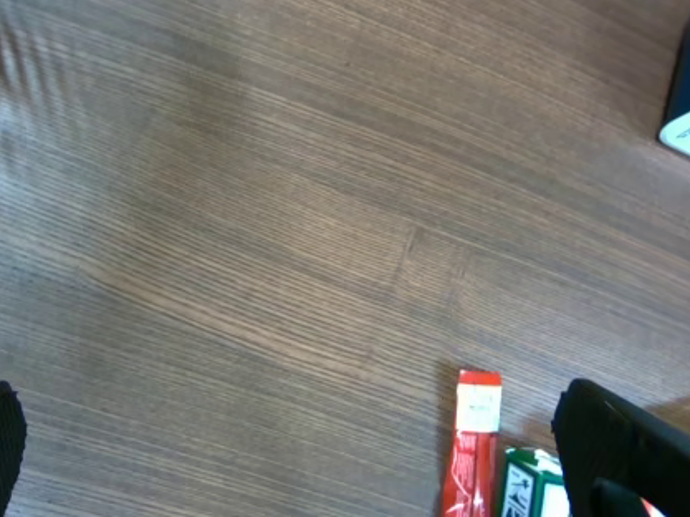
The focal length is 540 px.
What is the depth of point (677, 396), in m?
0.334
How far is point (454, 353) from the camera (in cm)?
31.2
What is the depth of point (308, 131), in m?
0.314
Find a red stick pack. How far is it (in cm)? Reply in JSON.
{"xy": [474, 458], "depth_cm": 29.9}
